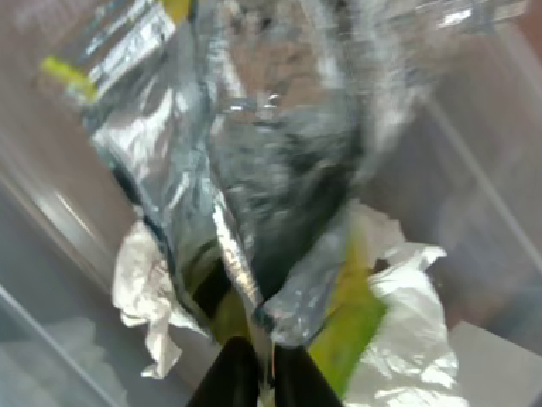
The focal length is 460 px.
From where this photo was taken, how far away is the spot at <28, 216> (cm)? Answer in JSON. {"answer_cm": 16.9}
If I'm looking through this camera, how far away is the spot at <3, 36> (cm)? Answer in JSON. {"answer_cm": 16.6}
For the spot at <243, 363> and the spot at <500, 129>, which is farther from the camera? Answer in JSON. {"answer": "spot at <500, 129>"}
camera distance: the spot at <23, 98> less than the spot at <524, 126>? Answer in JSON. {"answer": true}
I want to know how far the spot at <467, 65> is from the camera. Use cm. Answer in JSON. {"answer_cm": 21.8}
